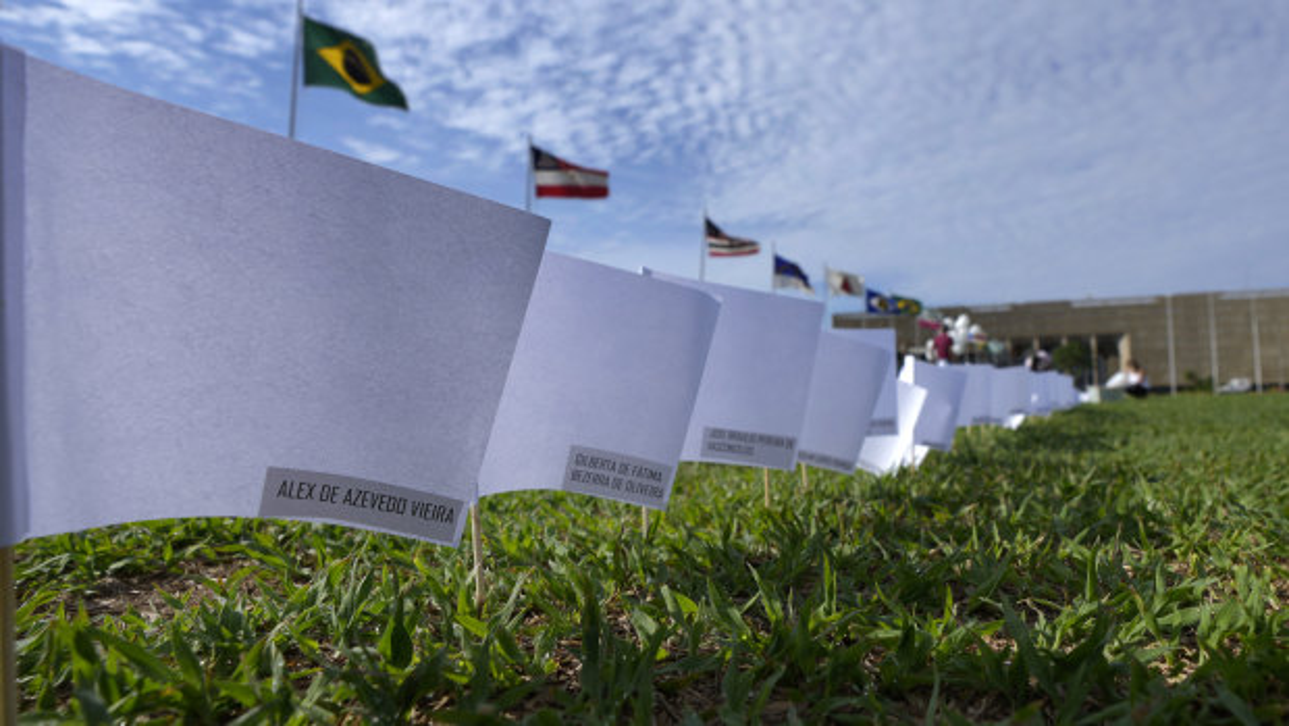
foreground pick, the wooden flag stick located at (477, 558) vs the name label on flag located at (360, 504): name label on flag
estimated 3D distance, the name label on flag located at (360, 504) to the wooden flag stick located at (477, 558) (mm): 152
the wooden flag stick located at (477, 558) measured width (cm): 0.5
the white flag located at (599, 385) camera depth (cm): 72.9
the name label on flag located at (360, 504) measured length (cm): 11.7
